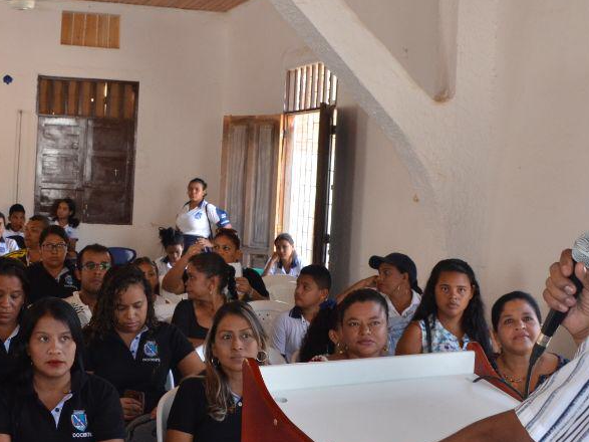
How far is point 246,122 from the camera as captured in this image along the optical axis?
375 inches

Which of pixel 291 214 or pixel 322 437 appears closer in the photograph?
pixel 322 437

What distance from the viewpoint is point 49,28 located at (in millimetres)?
10746

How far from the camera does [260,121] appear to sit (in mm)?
9253

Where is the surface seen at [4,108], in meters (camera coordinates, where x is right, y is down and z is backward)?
(-3.57, -1.38, -10.62)

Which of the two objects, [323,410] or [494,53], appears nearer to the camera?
[323,410]

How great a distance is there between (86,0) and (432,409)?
9.71m

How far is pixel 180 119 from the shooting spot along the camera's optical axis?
37.1ft

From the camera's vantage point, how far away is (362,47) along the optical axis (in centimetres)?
518

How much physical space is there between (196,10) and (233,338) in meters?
8.82

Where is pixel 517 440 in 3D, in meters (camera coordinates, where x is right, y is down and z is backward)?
(0.33, 0.33, -1.36)

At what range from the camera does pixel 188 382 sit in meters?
2.96

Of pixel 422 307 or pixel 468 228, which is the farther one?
pixel 468 228

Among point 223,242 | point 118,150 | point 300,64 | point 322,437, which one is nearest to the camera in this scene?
point 322,437

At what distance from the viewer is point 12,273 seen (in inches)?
141

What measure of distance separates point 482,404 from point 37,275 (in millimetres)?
3496

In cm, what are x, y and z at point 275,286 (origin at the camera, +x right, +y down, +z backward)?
(-14, 45, -617)

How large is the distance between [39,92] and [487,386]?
9555 millimetres

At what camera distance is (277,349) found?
4.44 meters

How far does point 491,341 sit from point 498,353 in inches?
5.9

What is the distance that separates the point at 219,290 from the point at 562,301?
2.50 metres

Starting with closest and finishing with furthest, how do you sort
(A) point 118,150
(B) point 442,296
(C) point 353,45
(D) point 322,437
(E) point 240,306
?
(D) point 322,437
(E) point 240,306
(B) point 442,296
(C) point 353,45
(A) point 118,150

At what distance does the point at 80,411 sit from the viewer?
9.15ft
